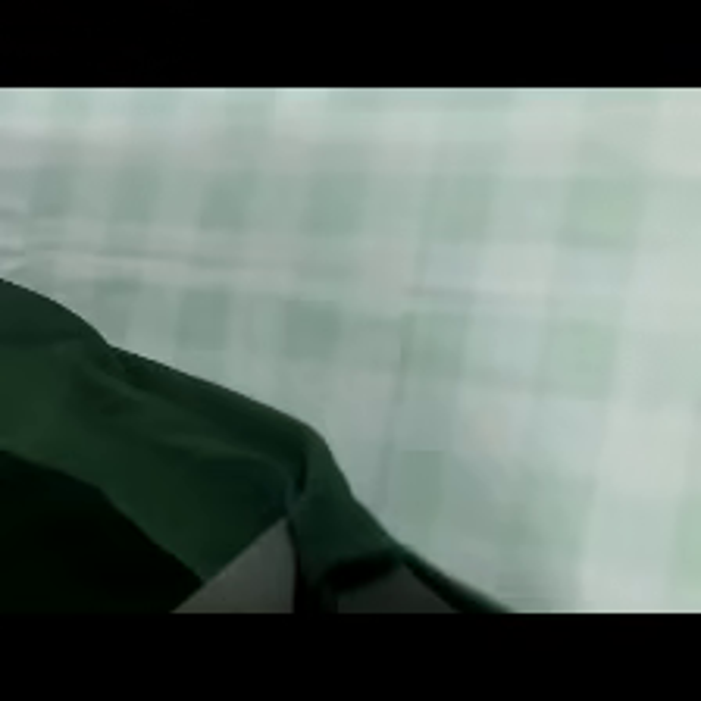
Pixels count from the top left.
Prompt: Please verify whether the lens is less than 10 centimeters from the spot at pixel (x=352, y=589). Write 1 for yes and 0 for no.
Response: 0

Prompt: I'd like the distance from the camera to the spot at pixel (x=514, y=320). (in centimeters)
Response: 42 centimeters.

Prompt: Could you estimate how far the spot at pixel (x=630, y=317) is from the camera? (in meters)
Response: 0.39 meters.

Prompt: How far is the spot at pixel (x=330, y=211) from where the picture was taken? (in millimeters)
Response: 477 millimeters.

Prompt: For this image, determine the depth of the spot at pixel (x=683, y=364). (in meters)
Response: 0.38 meters.

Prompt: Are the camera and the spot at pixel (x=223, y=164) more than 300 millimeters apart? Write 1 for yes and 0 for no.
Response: 1

